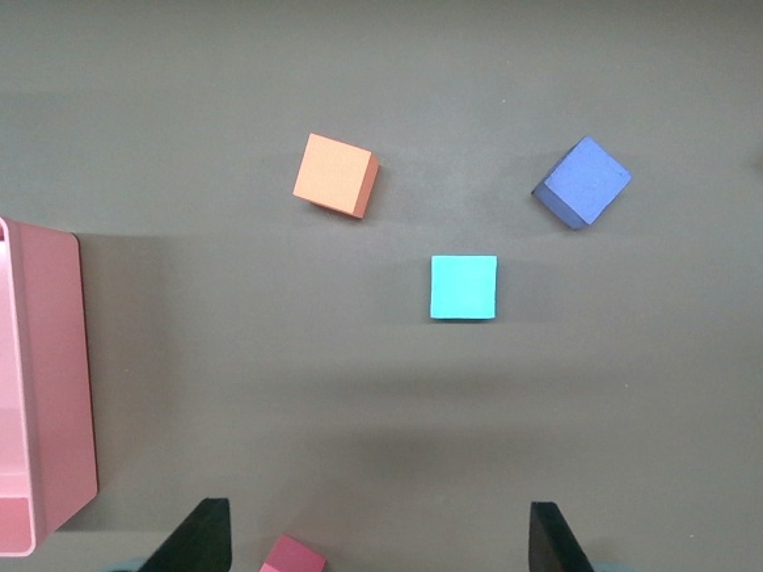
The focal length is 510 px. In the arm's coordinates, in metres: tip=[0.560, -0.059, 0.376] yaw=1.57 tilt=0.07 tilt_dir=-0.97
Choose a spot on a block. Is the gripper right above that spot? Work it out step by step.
Block: at (586, 180)
Where the gripper would land: (424, 333)
Gap right in the picture ≈ 0.153 m
Gap up in the picture ≈ 0.148 m
Picture right, in the arm's axes = (cos(yaw), sin(yaw)) = (cos(1.57), sin(1.57)) = (0.001, 1.000)
Picture up, in the arm's axes = (-sin(yaw), cos(yaw)) = (-1.000, 0.001)
Move = gap right · picture right + gap up · picture up = 0.153 · (0.001, 1.000) + 0.148 · (-1.000, 0.001) = (-0.148, 0.153) m
Target = tip + move = (0.560, -0.059) + (-0.148, 0.153) = (0.412, 0.094) m
Distance to move = √((-0.148)² + 0.153²) = 0.213 m
Lined up (within 0.02 m)? 0.213 ≥ 0.02, so no
